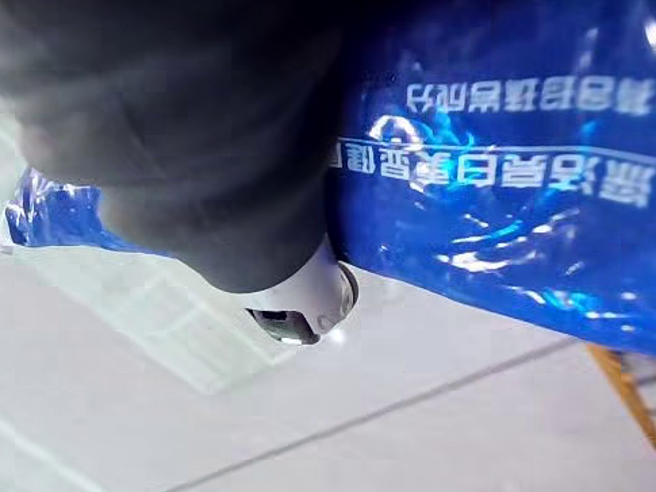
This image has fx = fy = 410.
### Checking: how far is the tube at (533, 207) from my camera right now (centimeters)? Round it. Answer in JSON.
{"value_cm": 6}

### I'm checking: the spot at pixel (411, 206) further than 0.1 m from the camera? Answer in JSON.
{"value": false}

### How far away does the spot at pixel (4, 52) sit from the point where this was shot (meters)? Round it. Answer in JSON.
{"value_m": 0.04}

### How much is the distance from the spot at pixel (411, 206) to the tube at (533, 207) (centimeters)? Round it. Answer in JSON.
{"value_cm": 2}

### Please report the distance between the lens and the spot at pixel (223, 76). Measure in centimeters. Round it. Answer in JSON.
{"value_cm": 5}

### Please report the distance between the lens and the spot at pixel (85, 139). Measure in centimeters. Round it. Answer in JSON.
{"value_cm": 5}

